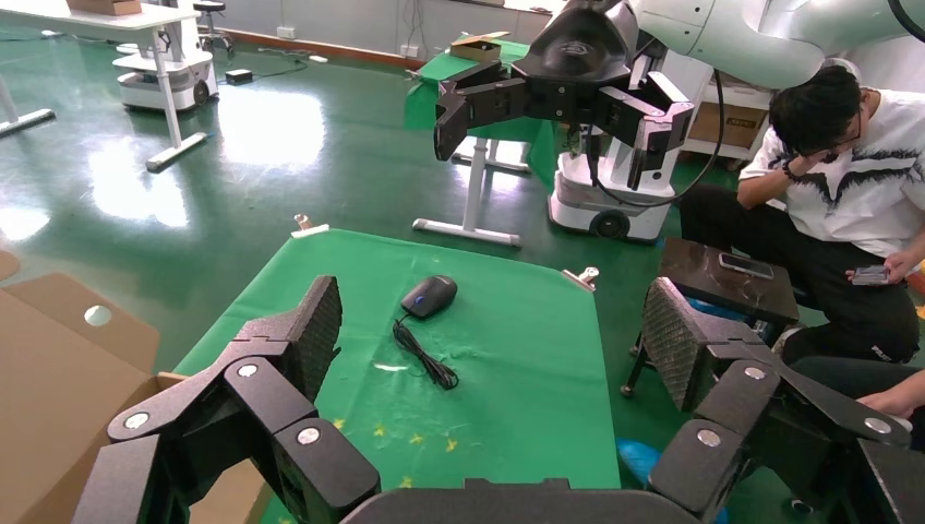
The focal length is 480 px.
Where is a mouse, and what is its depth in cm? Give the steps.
Location: (432, 295)
Edges: (411, 316), (448, 278)
Apparent size = √((448 − 411)² + (316 − 278)²) = 53 px
Physical size ≈ 8.8 cm
Distance from the camera = focal length × physical size / apparent size = 480 × 8.8 / 53 = 79.7 cm
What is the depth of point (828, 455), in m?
0.10
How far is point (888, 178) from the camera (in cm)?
120.6
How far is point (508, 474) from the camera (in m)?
0.54
